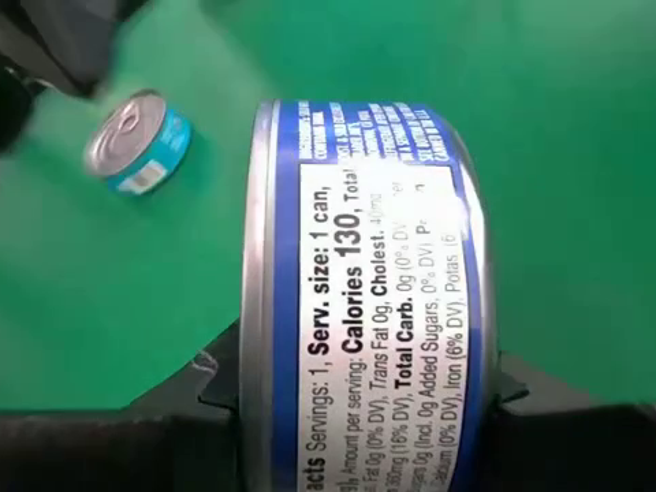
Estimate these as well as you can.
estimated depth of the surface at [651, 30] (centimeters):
22.0
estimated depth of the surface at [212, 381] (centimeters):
6.4
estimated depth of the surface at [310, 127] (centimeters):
6.6
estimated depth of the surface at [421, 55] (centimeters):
27.9
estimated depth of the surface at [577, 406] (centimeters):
6.0
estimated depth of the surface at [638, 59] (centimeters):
21.5
